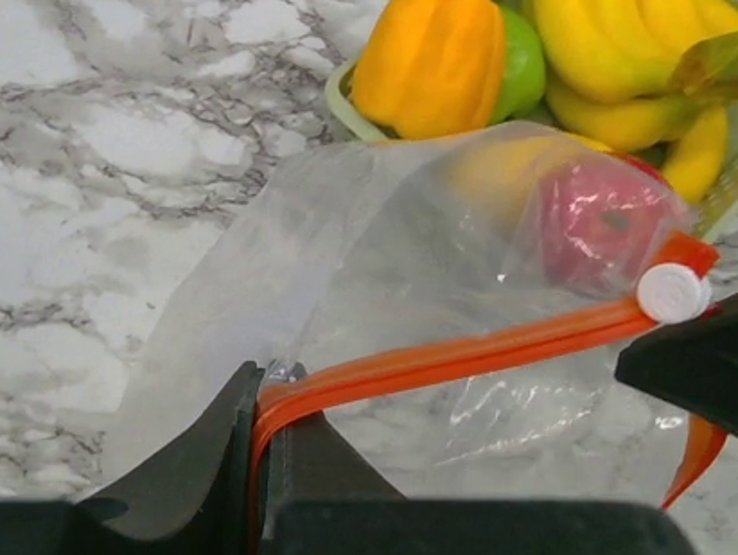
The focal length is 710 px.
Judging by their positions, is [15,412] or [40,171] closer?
[15,412]

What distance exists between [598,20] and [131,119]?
29.8 cm

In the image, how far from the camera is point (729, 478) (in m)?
0.429

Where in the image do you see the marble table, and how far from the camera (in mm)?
(81,83), 458 mm

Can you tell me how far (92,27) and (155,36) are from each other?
4.4 centimetres

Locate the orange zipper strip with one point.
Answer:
(476, 356)

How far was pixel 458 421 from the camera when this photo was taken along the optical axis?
418 mm

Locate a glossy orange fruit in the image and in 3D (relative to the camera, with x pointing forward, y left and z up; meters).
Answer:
(437, 56), at (0.352, -0.033, 0.109)

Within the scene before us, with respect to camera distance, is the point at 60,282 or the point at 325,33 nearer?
the point at 60,282

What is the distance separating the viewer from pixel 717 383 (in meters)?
0.232

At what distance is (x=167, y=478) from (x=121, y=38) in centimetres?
45.8

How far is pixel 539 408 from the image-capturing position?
426 millimetres

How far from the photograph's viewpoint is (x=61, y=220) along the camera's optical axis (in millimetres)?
427

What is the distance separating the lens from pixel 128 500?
74mm

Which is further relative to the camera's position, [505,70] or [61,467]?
[505,70]

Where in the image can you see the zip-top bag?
[333, 254]

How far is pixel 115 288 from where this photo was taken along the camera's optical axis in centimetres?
41.8

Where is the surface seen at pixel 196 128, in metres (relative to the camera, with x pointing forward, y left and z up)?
(0.458, 0.114, 0.098)

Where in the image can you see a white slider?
(672, 291)

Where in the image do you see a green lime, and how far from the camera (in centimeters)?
(518, 61), 41.4 centimeters

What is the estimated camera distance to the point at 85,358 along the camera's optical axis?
402mm

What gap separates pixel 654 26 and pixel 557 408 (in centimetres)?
24.2

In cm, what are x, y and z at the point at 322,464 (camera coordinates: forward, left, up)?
(8.8, 0.6, -2.4)
